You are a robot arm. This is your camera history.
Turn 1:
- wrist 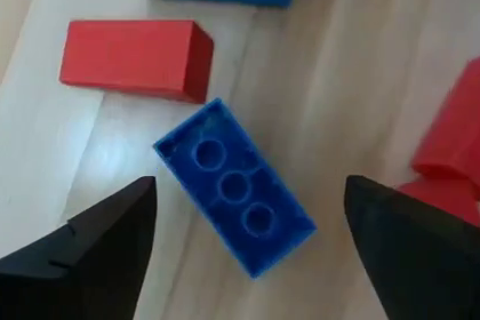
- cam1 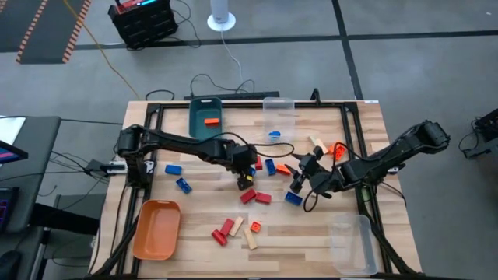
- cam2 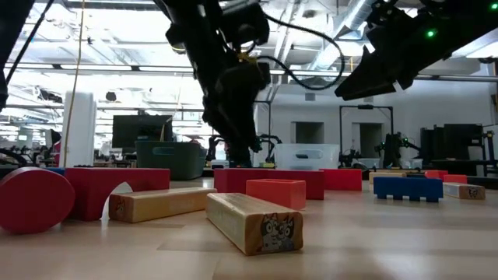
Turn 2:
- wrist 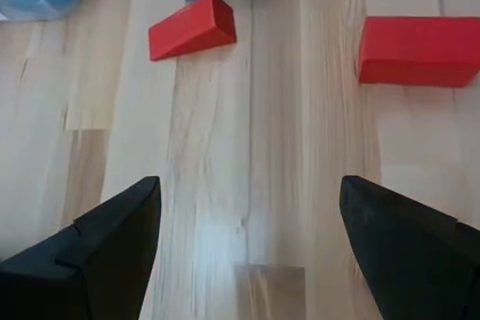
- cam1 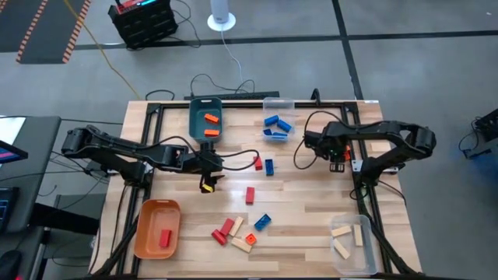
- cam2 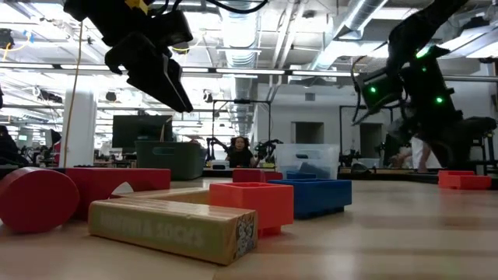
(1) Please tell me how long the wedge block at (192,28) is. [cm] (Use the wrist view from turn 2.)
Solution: 6.4 cm
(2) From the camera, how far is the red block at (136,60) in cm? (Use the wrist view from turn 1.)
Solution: 14.9 cm
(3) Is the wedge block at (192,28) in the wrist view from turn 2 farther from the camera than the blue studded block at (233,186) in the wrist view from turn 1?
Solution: Yes
